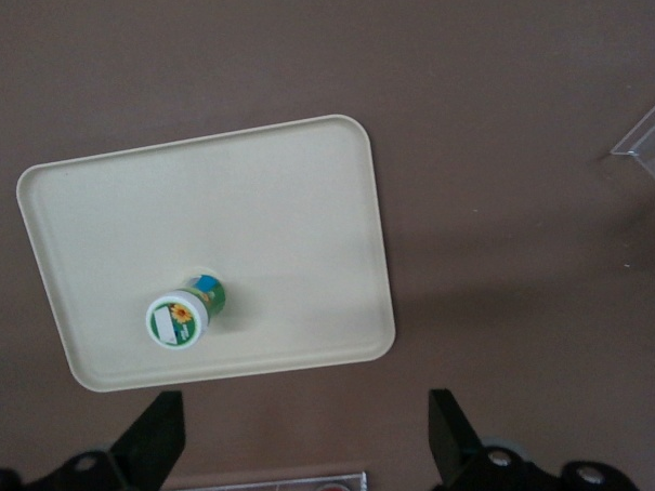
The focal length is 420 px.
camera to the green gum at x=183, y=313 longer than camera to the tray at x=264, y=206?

no

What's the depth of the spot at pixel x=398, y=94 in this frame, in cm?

41.7

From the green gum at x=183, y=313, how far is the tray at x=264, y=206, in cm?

13.8

